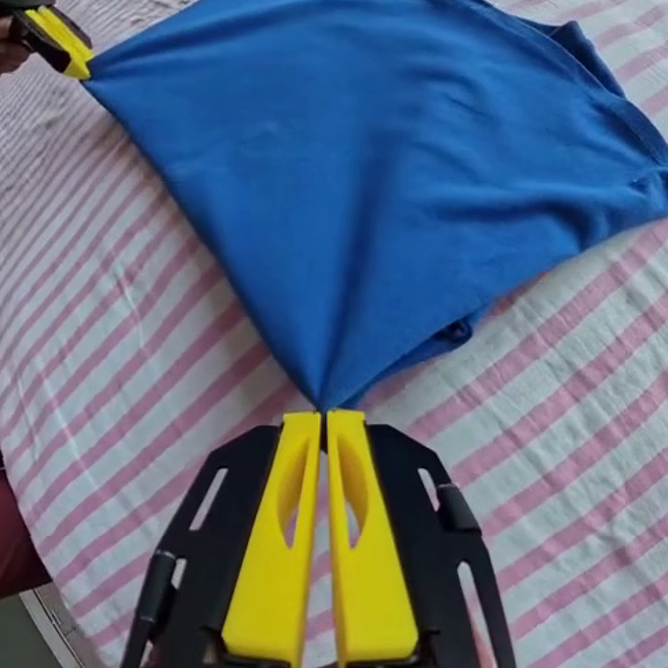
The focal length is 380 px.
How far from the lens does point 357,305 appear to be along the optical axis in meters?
0.199

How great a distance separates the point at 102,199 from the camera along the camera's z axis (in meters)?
0.336

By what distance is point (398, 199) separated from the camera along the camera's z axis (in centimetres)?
21.9

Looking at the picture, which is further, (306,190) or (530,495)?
(306,190)

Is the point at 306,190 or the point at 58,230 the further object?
the point at 58,230

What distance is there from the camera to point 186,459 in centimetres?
25.3

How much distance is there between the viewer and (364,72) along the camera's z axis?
262 millimetres

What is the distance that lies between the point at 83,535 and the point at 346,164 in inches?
14.27

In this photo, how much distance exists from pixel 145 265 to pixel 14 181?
1.210 ft

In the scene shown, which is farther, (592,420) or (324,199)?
(324,199)

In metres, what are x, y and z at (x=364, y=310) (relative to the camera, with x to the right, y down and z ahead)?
(0.015, -0.012, 0.197)

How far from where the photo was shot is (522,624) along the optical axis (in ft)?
0.548

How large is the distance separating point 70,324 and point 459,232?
0.334m

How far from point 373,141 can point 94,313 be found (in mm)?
268

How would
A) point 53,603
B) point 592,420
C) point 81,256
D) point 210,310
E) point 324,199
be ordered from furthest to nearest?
point 53,603, point 81,256, point 210,310, point 324,199, point 592,420

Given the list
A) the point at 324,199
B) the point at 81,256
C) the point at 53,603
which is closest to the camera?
the point at 324,199

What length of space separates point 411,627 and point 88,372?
0.334 m

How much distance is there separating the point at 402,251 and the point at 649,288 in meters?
0.155

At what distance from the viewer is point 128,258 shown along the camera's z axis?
1.004ft

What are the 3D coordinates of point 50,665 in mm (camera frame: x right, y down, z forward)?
(-993, 1075, 748)

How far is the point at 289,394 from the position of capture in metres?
0.241

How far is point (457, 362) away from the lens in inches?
8.51

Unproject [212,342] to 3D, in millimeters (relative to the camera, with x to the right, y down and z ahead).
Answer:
(-86, 4, 265)
